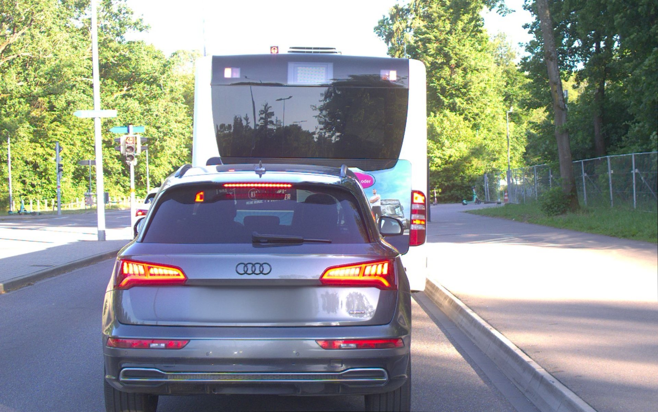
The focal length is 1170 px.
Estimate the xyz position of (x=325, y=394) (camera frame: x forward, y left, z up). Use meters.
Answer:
(6.63, 0.01, -1.08)

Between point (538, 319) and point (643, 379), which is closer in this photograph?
point (643, 379)

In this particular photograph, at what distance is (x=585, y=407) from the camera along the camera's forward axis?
23.9 feet

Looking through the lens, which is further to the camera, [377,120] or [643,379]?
[377,120]

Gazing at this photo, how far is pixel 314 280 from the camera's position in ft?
21.6

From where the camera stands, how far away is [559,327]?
11002mm

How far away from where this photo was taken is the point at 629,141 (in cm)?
4616

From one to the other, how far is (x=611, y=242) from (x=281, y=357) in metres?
19.1

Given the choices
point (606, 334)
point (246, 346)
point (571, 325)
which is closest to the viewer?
point (246, 346)

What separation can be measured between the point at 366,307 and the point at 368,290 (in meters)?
0.13

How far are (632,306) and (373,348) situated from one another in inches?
260

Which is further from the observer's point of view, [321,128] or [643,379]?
[321,128]

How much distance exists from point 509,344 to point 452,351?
76 cm

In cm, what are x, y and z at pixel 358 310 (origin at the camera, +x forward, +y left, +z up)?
(661, -18, -61)

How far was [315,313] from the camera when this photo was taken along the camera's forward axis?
6613 millimetres

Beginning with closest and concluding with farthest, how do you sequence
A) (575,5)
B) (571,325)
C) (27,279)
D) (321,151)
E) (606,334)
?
(606,334) → (571,325) → (321,151) → (27,279) → (575,5)

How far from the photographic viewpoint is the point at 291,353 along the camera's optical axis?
652 cm

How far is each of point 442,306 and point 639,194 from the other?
2494cm

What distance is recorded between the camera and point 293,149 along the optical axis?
12.3 m

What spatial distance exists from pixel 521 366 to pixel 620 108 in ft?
147

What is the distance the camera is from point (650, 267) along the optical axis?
57.4ft

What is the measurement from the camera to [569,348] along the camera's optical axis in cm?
966

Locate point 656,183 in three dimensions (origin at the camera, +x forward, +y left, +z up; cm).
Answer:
(4044, -1135, 61)
